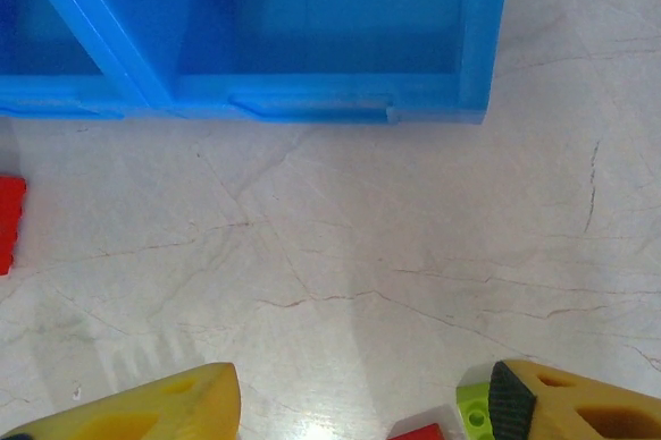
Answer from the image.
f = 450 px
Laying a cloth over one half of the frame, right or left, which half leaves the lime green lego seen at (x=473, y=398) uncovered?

Left.

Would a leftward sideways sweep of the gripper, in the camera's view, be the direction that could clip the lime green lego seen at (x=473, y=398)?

No.

